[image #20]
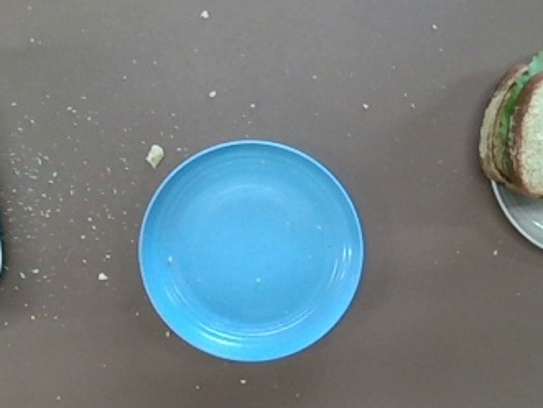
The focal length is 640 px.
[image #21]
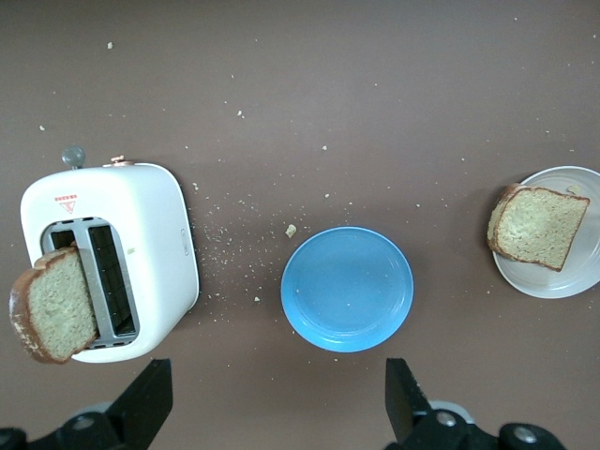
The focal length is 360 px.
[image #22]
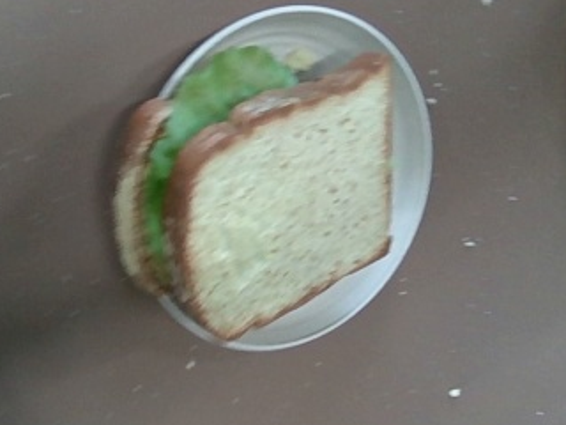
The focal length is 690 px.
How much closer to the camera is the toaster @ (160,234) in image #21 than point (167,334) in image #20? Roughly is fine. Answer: 6 inches.
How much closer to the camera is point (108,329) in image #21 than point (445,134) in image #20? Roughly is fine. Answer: 7 inches.
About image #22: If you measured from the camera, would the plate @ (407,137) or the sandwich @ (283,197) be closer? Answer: The sandwich.
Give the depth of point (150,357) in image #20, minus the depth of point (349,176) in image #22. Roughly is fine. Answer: 10 inches.
